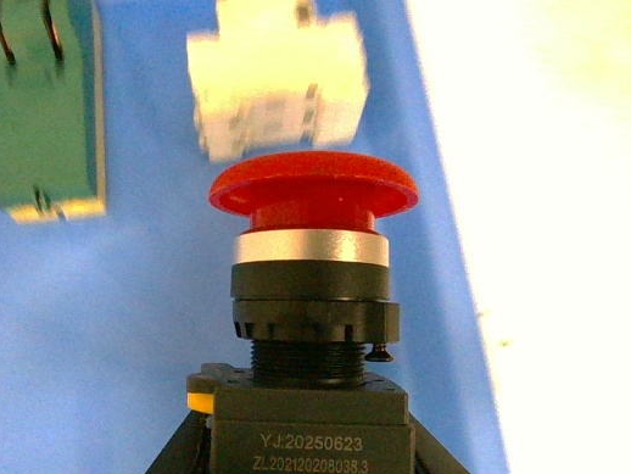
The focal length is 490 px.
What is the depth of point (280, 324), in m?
0.078
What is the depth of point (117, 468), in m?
0.200
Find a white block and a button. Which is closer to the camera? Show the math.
White block: pixel (279, 87), depth ≈ 20.0 cm
Button: pixel (314, 244), depth ≈ 7.8 cm
Comparison: 7.8 < 20.0
Answer: button
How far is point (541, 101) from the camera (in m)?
0.251
